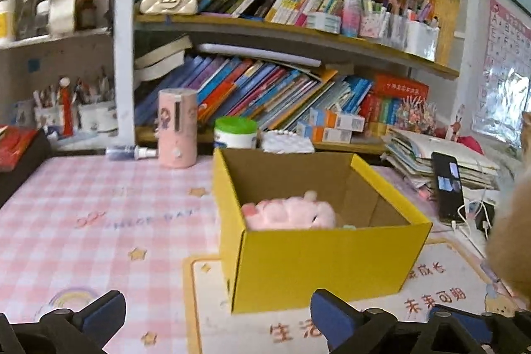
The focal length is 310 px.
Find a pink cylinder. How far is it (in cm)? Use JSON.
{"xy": [177, 104], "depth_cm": 58.6}
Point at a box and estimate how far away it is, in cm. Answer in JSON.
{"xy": [272, 270], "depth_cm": 31.1}
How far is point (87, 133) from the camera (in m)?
0.824
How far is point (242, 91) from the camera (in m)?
0.749
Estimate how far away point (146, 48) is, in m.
0.698
